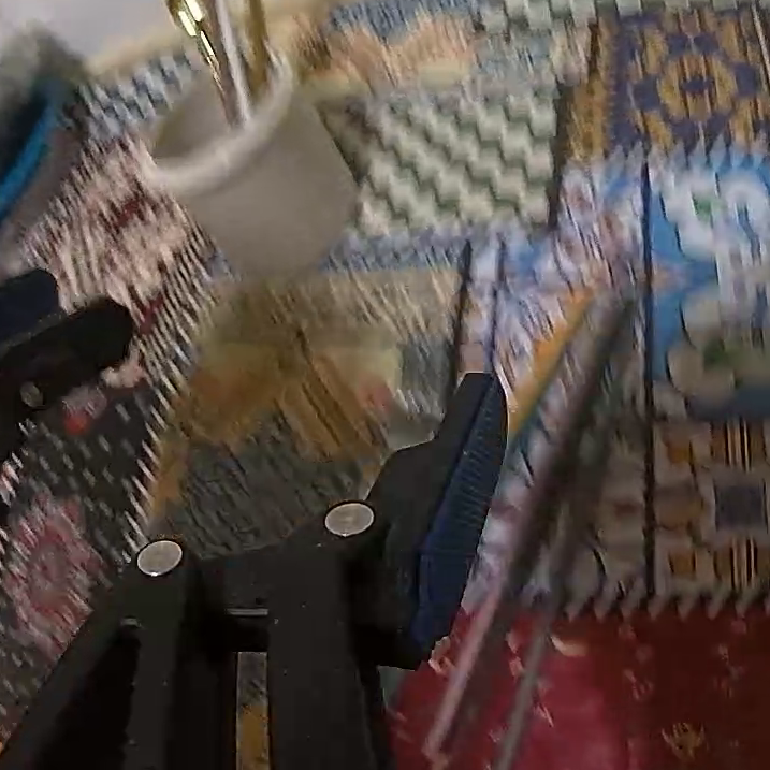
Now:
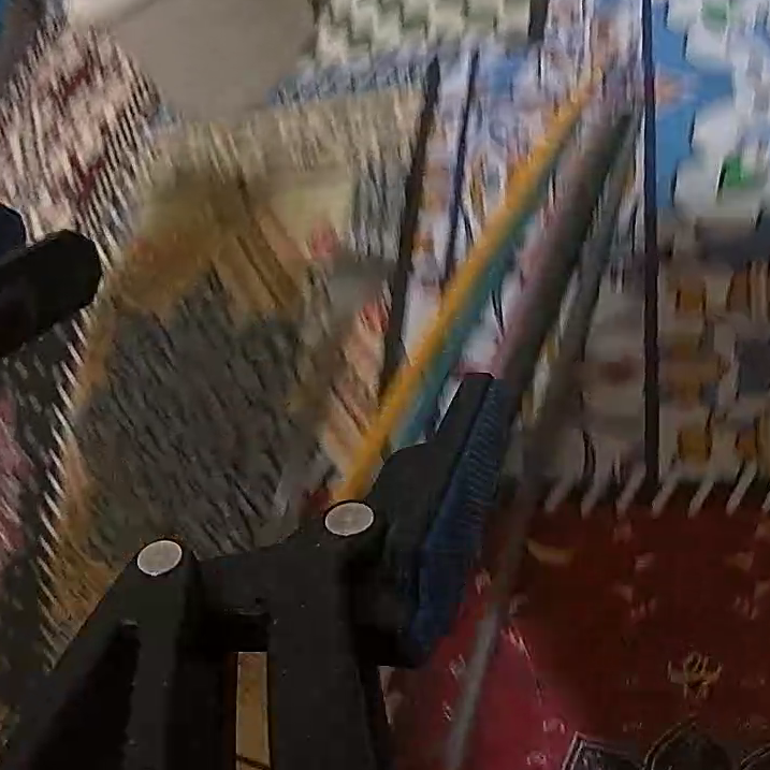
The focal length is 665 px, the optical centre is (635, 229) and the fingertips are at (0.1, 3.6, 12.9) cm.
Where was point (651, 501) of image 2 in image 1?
[649, 609]
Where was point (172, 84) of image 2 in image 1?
[231, 241]
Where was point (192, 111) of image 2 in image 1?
[250, 267]
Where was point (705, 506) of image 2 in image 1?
[691, 612]
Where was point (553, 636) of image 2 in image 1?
[572, 709]
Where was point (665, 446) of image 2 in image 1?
[660, 566]
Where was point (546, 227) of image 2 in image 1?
[564, 392]
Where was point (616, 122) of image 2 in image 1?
[621, 307]
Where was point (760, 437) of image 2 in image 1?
[734, 561]
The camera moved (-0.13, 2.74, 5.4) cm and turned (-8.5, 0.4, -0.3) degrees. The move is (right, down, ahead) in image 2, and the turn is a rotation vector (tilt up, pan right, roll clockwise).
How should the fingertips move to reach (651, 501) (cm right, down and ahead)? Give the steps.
In image 1: (649, 609)
Lens distortion: too large to triangulate
Depth ≈ 17.2 cm
Right of the camera ≈ 0.4 cm
Down from the camera ≈ 7.5 cm
From the fingertips = (right, down, depth) - fingertips = (0.4, 7.5, 17.2) - (0.1, 3.6, 12.9) = (0.3, 3.9, 4.3) cm
Between the fingers? no
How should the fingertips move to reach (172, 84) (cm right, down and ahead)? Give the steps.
In image 1: (231, 241)
Lens distortion: too large to triangulate
Depth ≈ 23.3 cm
Right of the camera ≈ -20.2 cm
Down from the camera ≈ -6.3 cm
From the fingertips = (right, down, depth) - fingertips = (-20.2, -6.3, 23.3) - (0.1, 3.6, 12.9) = (-20.3, -9.9, 10.4) cm
Between the fingers? no
